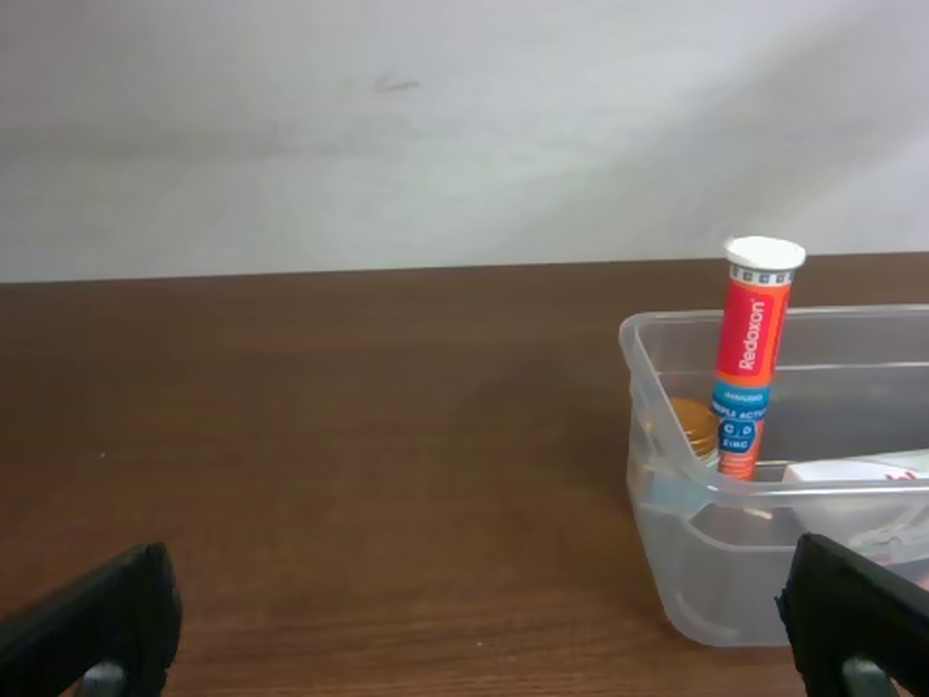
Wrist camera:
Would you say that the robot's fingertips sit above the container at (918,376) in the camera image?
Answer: no
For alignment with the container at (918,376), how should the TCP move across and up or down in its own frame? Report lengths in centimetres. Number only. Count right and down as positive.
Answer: 23, 8
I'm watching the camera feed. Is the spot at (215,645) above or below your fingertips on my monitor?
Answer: below
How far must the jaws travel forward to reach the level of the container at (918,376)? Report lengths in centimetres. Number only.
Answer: 22
